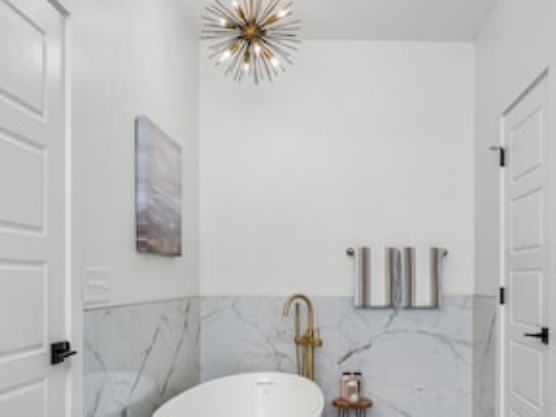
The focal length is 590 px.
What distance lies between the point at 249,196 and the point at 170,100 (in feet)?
2.69

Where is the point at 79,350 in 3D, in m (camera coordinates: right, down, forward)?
(-0.67, 0.49, 2.07)

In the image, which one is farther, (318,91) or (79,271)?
(318,91)

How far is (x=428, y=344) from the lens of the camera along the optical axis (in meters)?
3.56

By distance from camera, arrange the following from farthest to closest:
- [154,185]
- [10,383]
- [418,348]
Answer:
[418,348] > [154,185] > [10,383]

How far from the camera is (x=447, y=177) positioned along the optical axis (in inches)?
146

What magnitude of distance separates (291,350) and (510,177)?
1.68 metres

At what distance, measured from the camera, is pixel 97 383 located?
2.17 meters

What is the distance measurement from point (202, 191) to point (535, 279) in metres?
2.13

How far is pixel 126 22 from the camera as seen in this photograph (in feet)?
8.82

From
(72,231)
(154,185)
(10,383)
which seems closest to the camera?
(10,383)

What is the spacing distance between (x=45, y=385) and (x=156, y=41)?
5.99 ft

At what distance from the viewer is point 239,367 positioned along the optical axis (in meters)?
3.68

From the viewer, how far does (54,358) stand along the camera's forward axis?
74.8 inches

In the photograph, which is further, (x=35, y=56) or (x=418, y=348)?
(x=418, y=348)

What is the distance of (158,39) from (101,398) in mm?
1777

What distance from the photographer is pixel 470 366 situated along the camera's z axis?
3.52 m

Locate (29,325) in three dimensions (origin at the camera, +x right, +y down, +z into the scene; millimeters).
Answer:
(-721, 353, 1804)

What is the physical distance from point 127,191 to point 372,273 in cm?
161

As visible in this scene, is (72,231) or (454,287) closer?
(72,231)

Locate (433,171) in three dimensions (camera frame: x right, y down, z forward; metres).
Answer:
(0.99, -0.22, 3.72)

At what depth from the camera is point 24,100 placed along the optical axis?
1846 mm

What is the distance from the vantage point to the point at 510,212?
2.95 m
